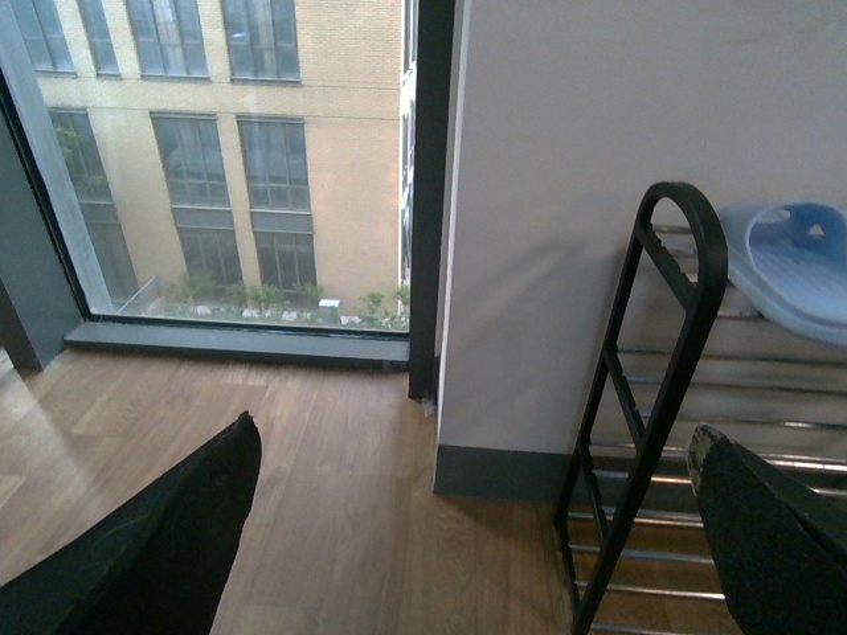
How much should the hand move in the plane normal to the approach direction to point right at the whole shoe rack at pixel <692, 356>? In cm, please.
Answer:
19.4 centimetres to the right and 14.9 centimetres down.
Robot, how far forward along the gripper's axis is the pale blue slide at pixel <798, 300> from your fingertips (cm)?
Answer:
28.9 centimetres.
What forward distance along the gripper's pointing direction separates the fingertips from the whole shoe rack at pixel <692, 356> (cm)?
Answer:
25.3 centimetres.
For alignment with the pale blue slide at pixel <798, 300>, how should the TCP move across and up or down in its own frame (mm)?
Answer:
288 millimetres to the right and 121 millimetres down.
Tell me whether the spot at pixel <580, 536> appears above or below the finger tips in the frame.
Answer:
Below.
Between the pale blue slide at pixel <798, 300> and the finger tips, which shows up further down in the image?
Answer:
The finger tips.
